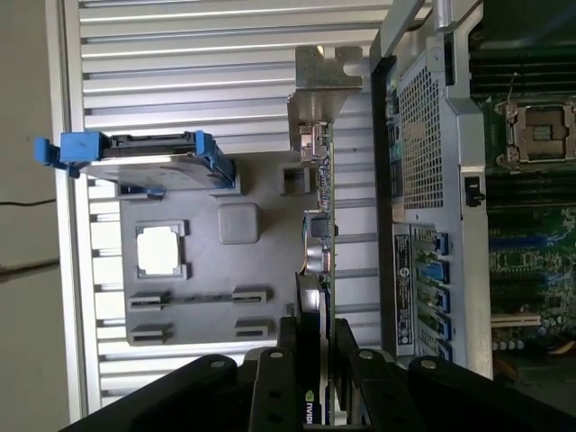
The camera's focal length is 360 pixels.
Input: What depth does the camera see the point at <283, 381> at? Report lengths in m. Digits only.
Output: 0.097
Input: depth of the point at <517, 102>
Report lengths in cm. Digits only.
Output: 37.3
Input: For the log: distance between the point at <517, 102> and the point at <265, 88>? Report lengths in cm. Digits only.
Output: 27.1
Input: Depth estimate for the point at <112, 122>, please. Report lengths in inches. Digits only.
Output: 15.6
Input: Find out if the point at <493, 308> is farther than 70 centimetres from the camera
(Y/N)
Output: N
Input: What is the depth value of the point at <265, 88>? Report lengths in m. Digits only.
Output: 0.396
